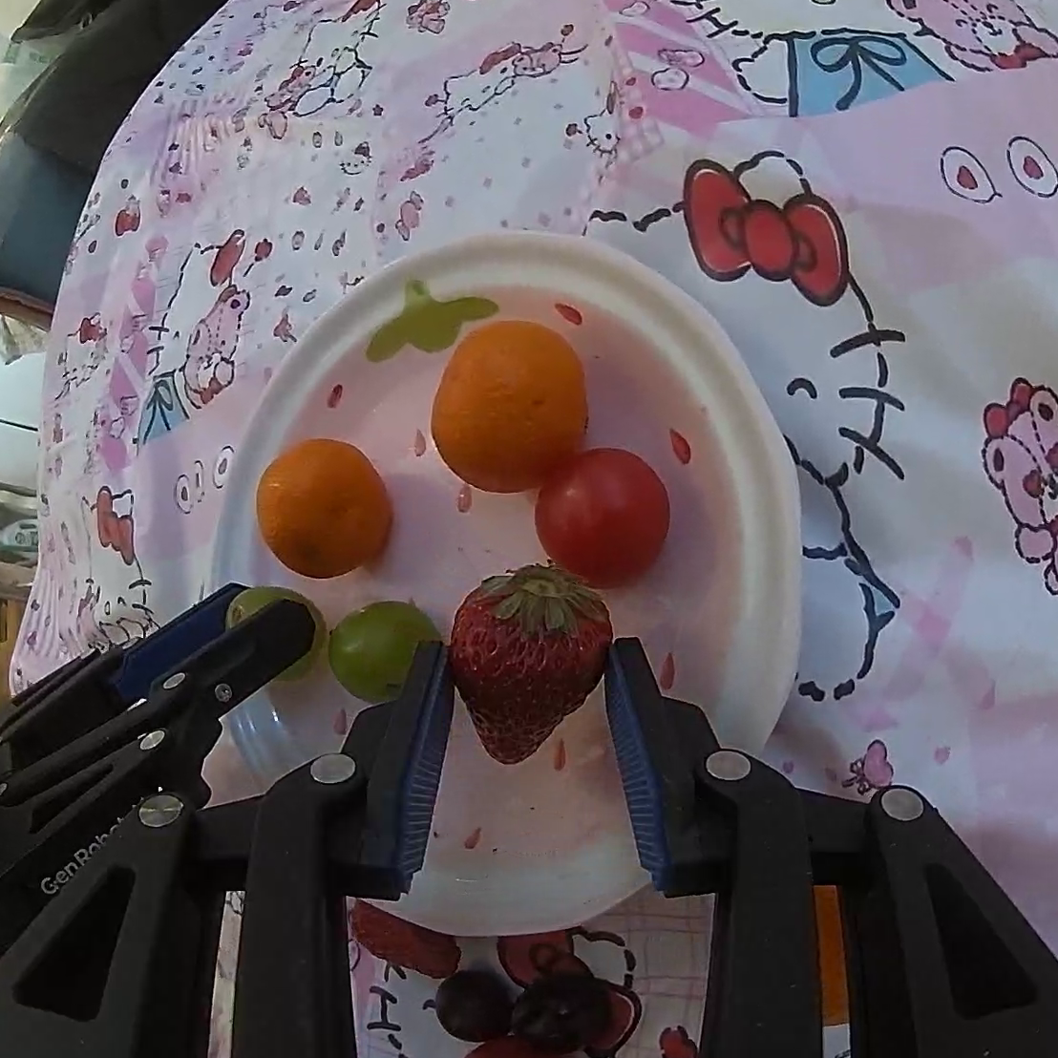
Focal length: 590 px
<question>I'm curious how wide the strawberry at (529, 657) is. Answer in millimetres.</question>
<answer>34 millimetres</answer>
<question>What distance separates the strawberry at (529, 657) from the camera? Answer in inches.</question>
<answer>4.2 inches</answer>
